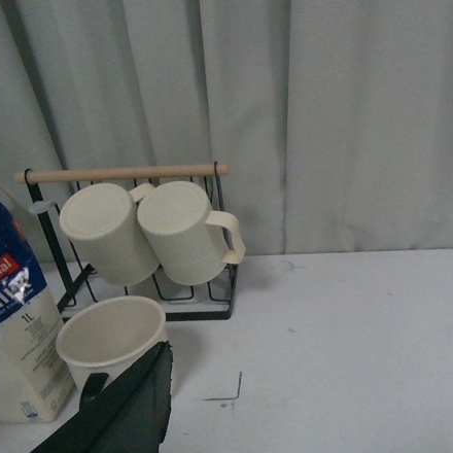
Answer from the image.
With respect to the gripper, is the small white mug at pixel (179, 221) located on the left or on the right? Left.
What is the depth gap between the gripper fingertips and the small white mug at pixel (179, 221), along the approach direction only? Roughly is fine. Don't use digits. Twenty-nine centimetres.
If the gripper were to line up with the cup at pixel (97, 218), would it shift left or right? Left.
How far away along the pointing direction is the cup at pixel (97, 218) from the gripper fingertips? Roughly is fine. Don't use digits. Thirty centimetres.
